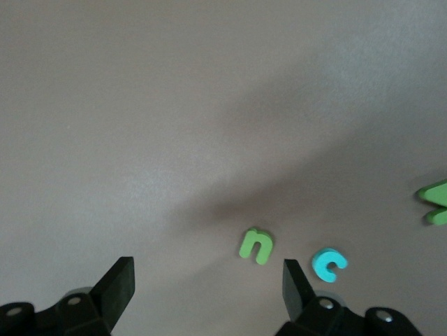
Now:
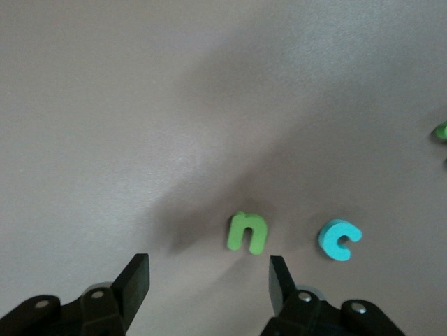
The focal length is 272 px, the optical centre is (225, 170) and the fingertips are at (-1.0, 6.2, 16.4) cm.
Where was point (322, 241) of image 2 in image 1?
[314, 264]
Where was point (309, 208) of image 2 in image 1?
[309, 235]
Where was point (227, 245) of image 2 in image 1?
[239, 253]
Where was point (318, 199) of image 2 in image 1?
[317, 229]
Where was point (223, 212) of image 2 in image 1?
[239, 226]
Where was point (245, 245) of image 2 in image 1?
[252, 255]
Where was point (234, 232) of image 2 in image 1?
[246, 244]
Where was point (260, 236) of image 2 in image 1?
[266, 251]
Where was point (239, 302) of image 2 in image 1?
[239, 300]
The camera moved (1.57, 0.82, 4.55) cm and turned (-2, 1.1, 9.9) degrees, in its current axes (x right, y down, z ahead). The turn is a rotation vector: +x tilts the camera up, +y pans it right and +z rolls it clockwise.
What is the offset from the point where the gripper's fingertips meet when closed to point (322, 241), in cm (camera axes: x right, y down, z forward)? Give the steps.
Match in image 1: (314, 264)
Lens distortion: small
Corrected for the turn = (314, 264) rotated by (2, -1.1, -9.9) degrees = (321, 237)
Parallax in y = 237 - 241 = -4 px, too small to triangulate
Estimated depth ≈ 17.3 cm
Right of the camera = (x - centre x) × depth / focal length = (322 - 225) × 17.3 / 272 = 6.2 cm
Down from the camera = (y - centre y) × depth / focal length = (241 - 170) × 17.3 / 272 = 4.5 cm
Offset = (right, down, depth) - fingertips = (6.2, 4.5, 17.3) - (-1.0, 6.2, 16.4) = (7.2, -1.7, 0.9) cm
Between the fingers? no
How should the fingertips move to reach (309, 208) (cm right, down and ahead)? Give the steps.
Match in image 1: (309, 235)
Lens distortion: small
Corrected for the turn = (309, 235) rotated by (2, -1.1, -9.9) degrees = (312, 210)
Parallax in x = 312 - 309 = 3 px, too small to triangulate
Estimated depth ≈ 17.7 cm
Right of the camera = (x - centre x) × depth / focal length = (309 - 225) × 17.7 / 272 = 5.5 cm
Down from the camera = (y - centre y) × depth / focal length = (208 - 170) × 17.7 / 272 = 2.5 cm
Offset = (right, down, depth) - fingertips = (5.5, 2.5, 17.7) - (-1.0, 6.2, 16.4) = (6.5, -3.7, 1.3) cm
Between the fingers? no
